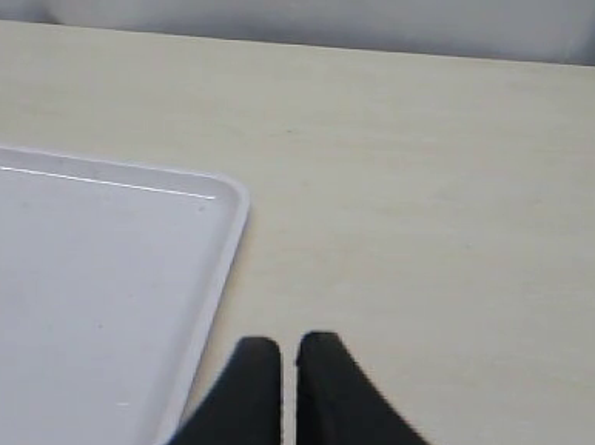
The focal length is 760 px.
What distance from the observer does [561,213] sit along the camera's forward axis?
48.5 centimetres

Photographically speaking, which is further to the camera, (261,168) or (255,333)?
(261,168)

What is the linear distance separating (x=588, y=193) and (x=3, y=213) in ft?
1.212

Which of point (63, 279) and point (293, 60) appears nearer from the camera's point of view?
point (63, 279)

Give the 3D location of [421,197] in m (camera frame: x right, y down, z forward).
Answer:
(0.079, -0.016, 0.488)

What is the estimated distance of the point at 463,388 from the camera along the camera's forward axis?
0.364 meters

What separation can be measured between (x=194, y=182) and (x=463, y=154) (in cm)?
19.0

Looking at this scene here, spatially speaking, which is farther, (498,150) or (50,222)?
(498,150)

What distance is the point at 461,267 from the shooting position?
1.429 feet

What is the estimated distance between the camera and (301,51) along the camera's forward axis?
0.661 metres

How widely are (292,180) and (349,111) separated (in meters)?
0.110

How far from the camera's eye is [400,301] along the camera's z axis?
1.341ft

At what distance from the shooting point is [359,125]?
56.1cm

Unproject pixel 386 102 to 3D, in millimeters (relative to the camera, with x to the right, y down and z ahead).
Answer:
(69, -93, 593)

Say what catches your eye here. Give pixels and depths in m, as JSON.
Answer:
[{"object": "tray", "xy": [3, 321], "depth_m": 0.383}]

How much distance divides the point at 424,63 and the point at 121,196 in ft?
1.016

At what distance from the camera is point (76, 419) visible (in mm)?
339

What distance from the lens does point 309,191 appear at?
1.594 ft
